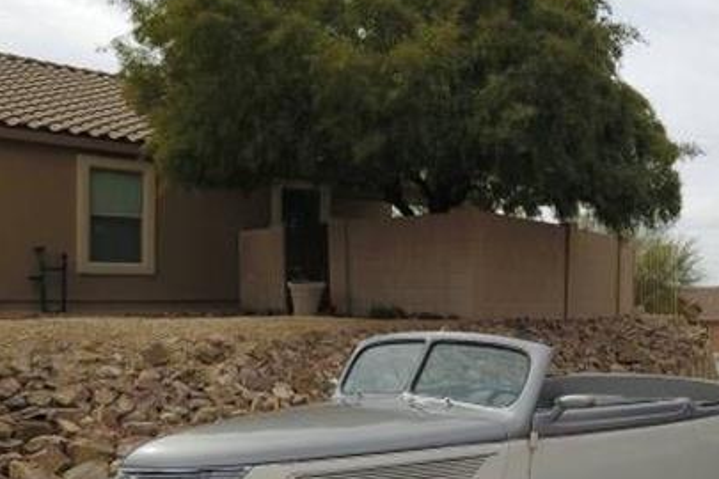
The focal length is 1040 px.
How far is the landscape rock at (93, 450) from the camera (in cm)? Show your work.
Edge pixels: (67, 452), (115, 450)
Real span ~ 37.1 cm
Span in pixels = sqrt((115 - 67)**2 + (452 - 450)**2) = 48 px
Depth = focal length * real span / span in pixels = 1040 * 37.1 / 48 = 803.8 cm
